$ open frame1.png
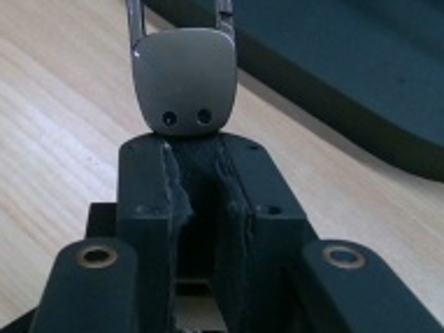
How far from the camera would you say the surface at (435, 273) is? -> 248 millimetres
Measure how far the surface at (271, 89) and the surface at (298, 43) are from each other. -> 37 millimetres
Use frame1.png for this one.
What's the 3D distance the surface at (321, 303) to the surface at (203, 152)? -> 45 millimetres
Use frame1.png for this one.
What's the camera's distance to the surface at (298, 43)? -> 300 millimetres
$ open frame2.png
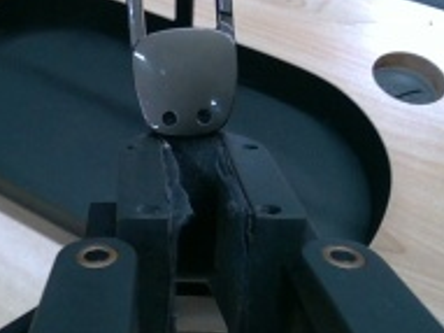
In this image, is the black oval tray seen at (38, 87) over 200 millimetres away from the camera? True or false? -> true
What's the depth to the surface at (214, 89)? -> 114 millimetres
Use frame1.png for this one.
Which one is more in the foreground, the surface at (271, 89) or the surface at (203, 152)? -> the surface at (203, 152)
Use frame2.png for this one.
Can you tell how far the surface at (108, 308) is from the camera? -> 60 millimetres
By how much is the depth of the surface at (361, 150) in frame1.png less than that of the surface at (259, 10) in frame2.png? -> 126 millimetres
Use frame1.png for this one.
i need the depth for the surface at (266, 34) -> 301 millimetres
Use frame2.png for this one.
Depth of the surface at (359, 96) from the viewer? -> 358 millimetres
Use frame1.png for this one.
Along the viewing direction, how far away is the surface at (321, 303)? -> 68 millimetres
